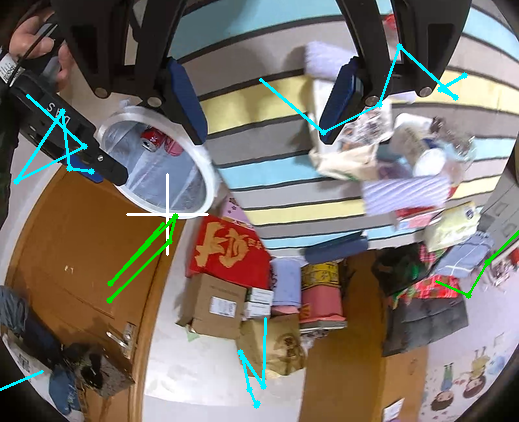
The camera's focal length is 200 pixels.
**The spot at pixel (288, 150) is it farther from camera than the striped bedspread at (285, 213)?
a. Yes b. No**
b. No

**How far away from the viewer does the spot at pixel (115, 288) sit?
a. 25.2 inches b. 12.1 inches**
a. 25.2 inches

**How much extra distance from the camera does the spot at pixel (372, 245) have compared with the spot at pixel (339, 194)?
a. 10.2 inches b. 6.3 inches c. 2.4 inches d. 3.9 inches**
d. 3.9 inches

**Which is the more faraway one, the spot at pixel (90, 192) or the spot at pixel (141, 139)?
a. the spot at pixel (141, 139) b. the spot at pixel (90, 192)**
b. the spot at pixel (90, 192)

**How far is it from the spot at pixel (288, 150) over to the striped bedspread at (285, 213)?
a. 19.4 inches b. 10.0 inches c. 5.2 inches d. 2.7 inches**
c. 5.2 inches

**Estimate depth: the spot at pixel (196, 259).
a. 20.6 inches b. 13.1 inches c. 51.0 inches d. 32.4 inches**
d. 32.4 inches

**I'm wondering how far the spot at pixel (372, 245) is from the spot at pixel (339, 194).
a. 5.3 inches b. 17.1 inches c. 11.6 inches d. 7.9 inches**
d. 7.9 inches

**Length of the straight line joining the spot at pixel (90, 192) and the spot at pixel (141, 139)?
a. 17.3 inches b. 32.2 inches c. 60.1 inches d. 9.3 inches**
b. 32.2 inches

